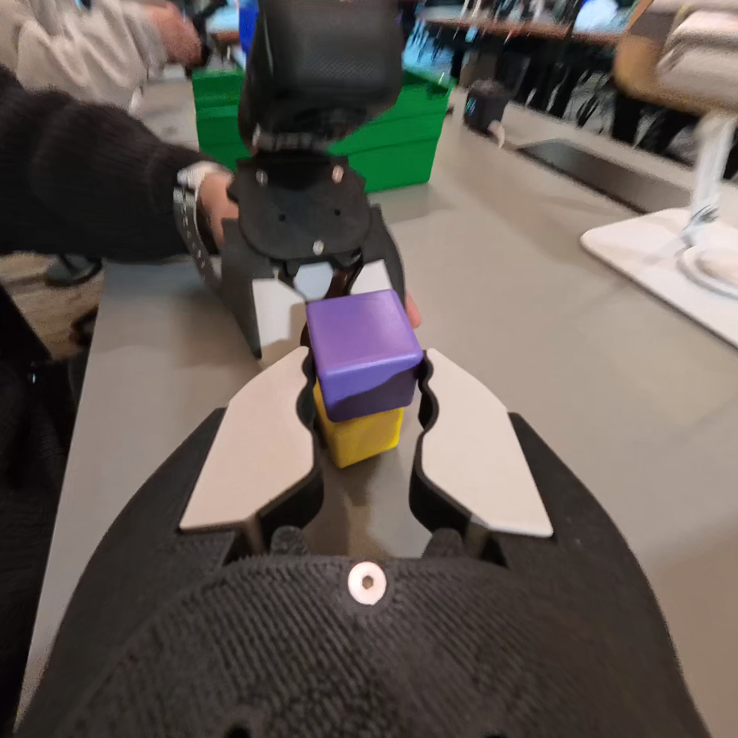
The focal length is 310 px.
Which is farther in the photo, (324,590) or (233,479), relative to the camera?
(233,479)

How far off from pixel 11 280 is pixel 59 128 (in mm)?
1971

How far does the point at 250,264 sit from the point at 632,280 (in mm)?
339

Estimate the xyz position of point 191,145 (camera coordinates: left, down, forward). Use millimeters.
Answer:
(314, -397, 549)

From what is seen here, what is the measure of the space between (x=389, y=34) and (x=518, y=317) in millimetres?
219

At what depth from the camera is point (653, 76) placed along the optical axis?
235mm

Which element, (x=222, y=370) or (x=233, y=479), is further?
(x=222, y=370)

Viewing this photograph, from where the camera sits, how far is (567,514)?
66mm

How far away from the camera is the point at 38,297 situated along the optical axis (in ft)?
4.593

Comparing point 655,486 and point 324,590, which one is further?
point 655,486

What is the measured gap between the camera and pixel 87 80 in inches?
19.37

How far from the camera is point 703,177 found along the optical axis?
11.02 inches

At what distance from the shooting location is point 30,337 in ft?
1.228

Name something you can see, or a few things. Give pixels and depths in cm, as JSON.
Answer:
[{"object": "purple cube", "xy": [361, 347], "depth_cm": 11.9}]

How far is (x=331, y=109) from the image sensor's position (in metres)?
0.100

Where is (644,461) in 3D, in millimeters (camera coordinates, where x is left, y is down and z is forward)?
(-165, 56, 186)

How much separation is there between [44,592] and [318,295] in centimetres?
20.6

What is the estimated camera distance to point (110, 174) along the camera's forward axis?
9.11 inches
